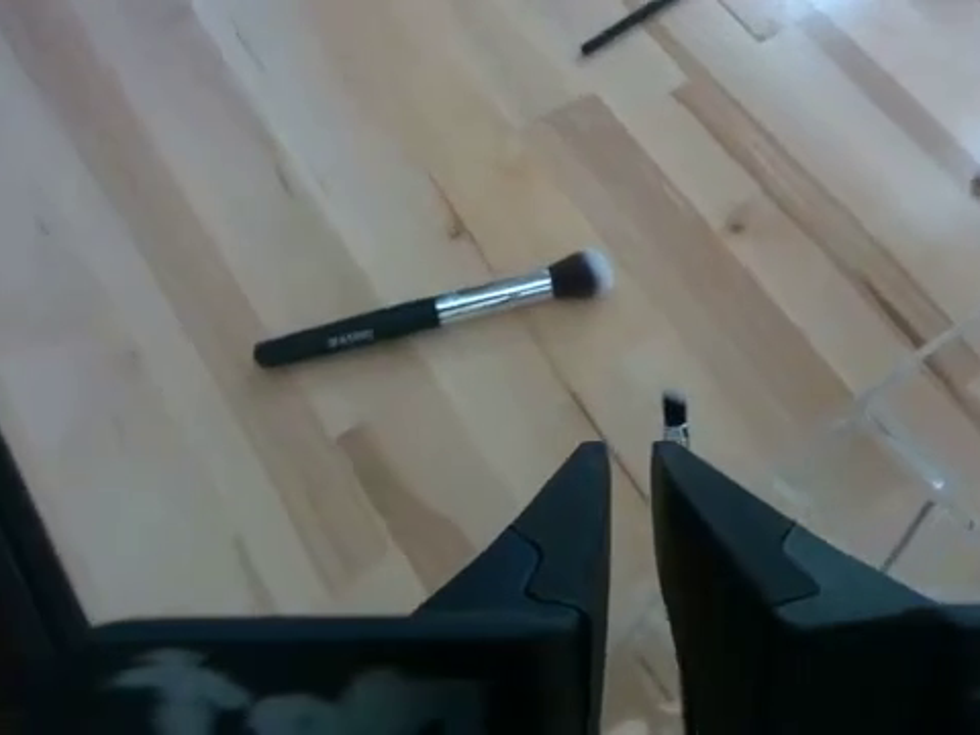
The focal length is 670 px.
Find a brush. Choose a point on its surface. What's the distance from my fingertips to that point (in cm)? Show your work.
Where the fingertips would meet: pixel (643, 476), depth ≈ 10.9 cm
Brush: pixel (578, 276), depth ≈ 26.6 cm
Forward = object depth - fingertip depth = 26.6 - 10.9 = 15.7 cm
Right of the fingertips ≈ -1.0 cm
Down from the fingertips ≈ -5.3 cm
Distance = sqrt(forward^2 + right^2 + down^2) = sqrt(15.7^2 + (-1.0)^2 + (-5.3)^2) = 16.6 cm
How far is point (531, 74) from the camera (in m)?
0.31
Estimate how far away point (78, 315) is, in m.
0.26
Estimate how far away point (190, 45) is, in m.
0.30
